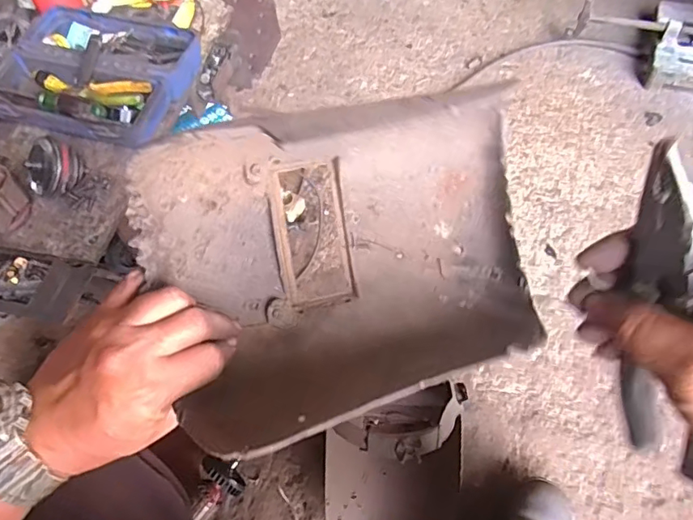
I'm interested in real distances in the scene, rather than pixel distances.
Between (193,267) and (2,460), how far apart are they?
157 millimetres

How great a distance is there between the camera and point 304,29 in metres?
1.462

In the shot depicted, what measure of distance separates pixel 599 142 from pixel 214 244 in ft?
3.571

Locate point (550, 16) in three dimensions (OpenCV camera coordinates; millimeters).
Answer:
(573, -683, 1454)

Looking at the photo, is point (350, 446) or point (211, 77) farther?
point (211, 77)

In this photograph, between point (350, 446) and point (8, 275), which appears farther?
point (350, 446)

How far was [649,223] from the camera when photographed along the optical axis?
231mm

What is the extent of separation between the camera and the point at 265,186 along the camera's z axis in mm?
376

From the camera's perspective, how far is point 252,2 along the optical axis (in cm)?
152.7

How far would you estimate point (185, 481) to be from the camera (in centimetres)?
76.7

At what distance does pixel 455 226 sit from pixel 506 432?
1.819 feet

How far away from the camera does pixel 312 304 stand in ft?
1.298

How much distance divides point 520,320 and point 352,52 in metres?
1.197

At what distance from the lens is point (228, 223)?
0.375m

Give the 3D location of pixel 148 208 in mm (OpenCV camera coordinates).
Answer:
(-126, -33, 322)

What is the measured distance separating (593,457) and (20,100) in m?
1.063

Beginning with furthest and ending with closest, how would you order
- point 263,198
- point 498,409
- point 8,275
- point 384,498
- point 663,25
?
point 663,25, point 498,409, point 384,498, point 8,275, point 263,198

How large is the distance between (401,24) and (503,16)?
287 millimetres

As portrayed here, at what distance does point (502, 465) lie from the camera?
81.3 centimetres

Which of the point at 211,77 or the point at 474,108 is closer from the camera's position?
the point at 474,108

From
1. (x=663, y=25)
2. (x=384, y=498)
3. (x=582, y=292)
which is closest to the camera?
(x=582, y=292)

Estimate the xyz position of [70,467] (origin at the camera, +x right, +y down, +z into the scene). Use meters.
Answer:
(-0.161, 0.121, 0.295)

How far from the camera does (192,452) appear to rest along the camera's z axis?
77.6 cm
